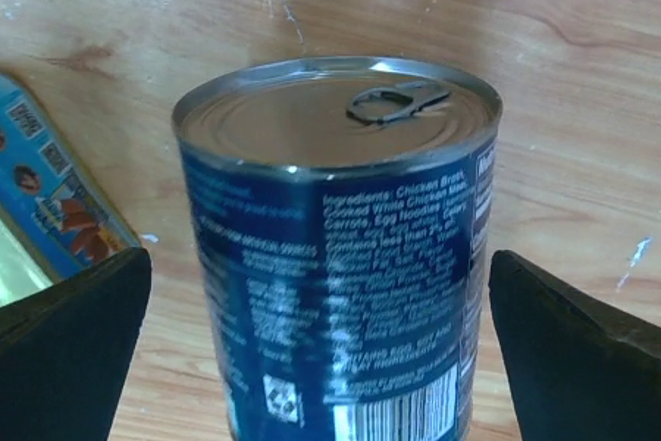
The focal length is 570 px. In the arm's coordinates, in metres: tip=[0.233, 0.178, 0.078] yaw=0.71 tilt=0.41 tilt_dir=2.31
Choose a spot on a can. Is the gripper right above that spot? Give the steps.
Can: pixel (338, 172)
Going straight down, the gripper lands at: (317, 265)
Error right in the picture ~ 0.007 m
Error up in the picture ~ 0.034 m
Picture right, in the arm's axes = (cos(yaw), sin(yaw)) = (cos(0.71), sin(0.71)) = (0.758, 0.652)
Picture up, in the arm's axes = (-sin(yaw), cos(yaw)) = (-0.652, 0.758)
Move = error right * picture right + error up * picture up = 0.007 * (0.758, 0.652) + 0.034 * (-0.652, 0.758) = (-0.017, 0.030) m
Goal = tip + move = (0.233, 0.178) + (-0.017, 0.030) = (0.216, 0.208) m
Distance to move = sqrt((-0.017)**2 + 0.030**2) = 0.034 m
Lined up (within 0.02 m)? 0.034 >= 0.02, so no
